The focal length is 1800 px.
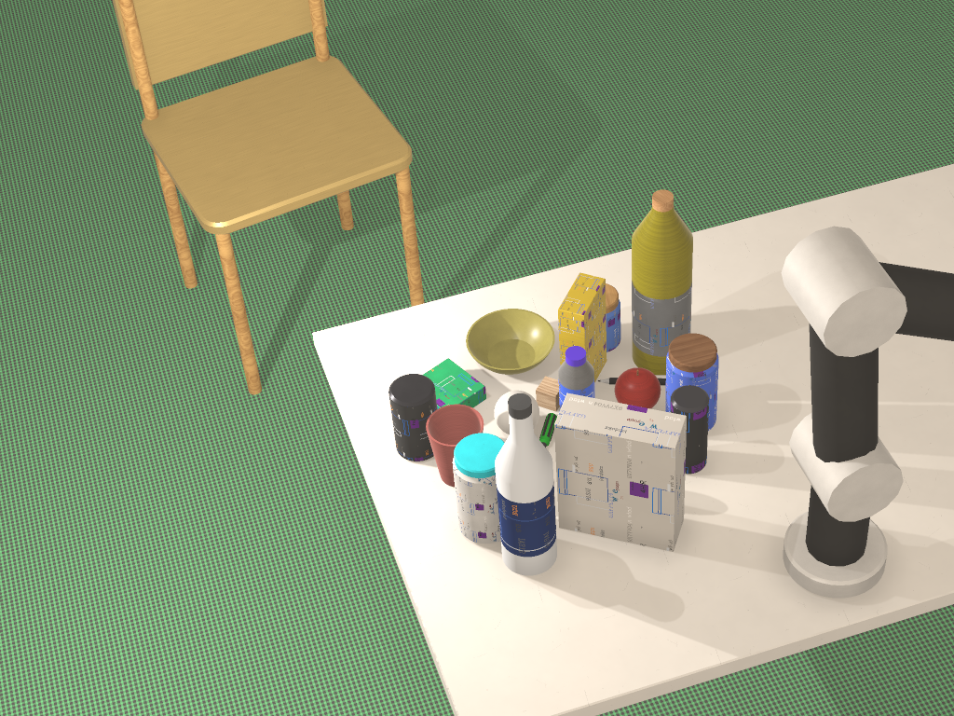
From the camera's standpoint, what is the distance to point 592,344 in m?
2.649

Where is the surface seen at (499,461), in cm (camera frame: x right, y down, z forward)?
(3.0, 13.5, 233.7)

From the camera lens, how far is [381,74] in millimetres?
4502

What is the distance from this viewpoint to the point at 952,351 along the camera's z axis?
2.710 m

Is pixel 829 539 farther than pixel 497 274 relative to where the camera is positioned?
No

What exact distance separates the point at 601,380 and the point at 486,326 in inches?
8.03

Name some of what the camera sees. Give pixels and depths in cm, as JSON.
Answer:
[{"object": "bottle", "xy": [525, 495], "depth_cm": 233.9}, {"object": "cup", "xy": [449, 433], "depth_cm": 258.3}]

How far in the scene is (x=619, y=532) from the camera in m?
2.476

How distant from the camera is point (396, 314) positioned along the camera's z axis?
9.339 feet

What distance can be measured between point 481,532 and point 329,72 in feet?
5.032

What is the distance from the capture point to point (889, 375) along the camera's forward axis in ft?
8.805

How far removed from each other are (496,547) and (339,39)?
2417 mm

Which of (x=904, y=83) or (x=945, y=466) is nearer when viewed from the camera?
(x=945, y=466)

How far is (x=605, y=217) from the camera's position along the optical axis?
4.051 metres

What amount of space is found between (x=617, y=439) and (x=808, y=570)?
31.3 cm

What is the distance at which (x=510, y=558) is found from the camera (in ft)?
8.024

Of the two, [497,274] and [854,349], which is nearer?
[854,349]

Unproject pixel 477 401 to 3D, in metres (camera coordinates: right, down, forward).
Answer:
(0.001, 0.065, 2.687)
